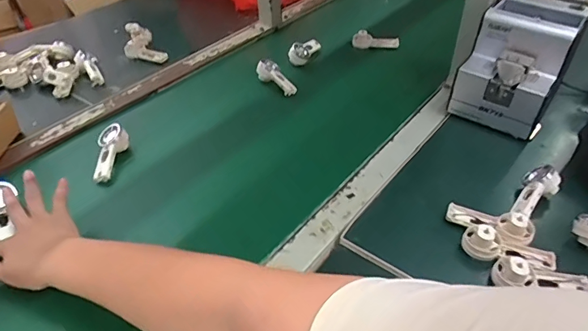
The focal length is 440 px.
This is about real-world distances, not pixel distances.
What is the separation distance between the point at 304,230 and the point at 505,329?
0.334 meters

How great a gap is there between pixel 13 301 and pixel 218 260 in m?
0.272

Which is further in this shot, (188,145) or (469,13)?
(188,145)

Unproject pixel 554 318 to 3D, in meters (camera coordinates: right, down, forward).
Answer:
(0.117, 0.068, 0.199)

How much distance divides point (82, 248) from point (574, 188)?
57.3 centimetres

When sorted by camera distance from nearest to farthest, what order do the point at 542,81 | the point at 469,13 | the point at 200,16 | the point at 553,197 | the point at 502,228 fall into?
the point at 502,228
the point at 553,197
the point at 542,81
the point at 469,13
the point at 200,16

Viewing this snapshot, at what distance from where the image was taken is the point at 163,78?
0.804 metres

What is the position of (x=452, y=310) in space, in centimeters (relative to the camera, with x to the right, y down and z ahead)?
(8.5, 7.7, 23.8)

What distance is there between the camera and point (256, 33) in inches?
36.88

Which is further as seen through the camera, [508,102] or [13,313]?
[508,102]

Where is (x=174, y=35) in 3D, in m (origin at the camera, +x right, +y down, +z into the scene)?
(-0.338, -0.368, 1.258)

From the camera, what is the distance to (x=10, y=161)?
0.650 metres

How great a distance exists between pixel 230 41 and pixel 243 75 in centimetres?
12.4

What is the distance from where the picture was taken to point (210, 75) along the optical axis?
2.724 feet

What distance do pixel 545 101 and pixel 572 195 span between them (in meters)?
0.144

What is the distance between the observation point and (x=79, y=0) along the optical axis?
187.8cm

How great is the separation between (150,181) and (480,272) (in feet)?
1.862

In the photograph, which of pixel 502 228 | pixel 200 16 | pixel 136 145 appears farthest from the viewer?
pixel 200 16

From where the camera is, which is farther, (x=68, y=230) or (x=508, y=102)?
(x=508, y=102)

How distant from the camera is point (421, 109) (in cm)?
71.9

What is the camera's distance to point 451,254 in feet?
1.672

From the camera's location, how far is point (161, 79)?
31.48 inches

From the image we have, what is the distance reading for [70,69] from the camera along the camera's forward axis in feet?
2.636
